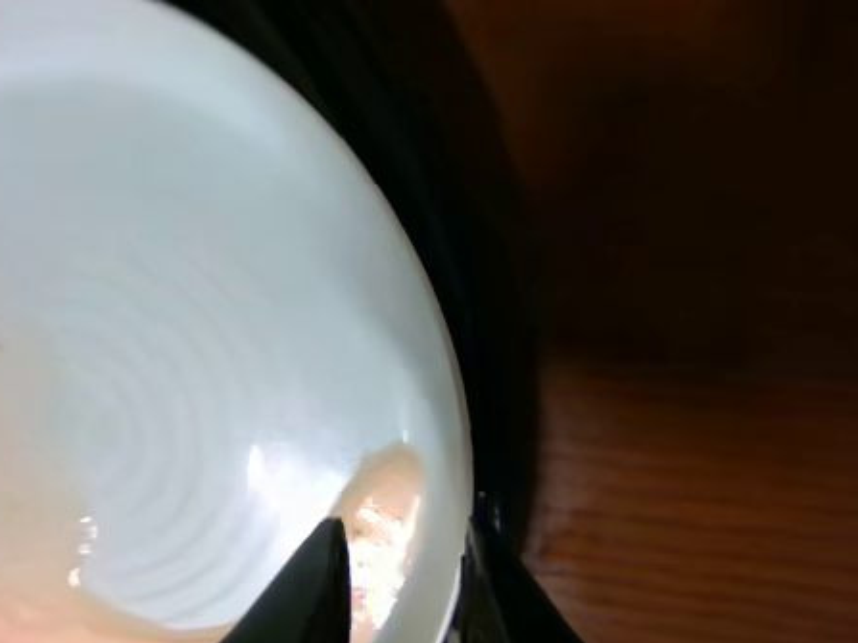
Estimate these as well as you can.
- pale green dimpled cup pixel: No pale green dimpled cup in view
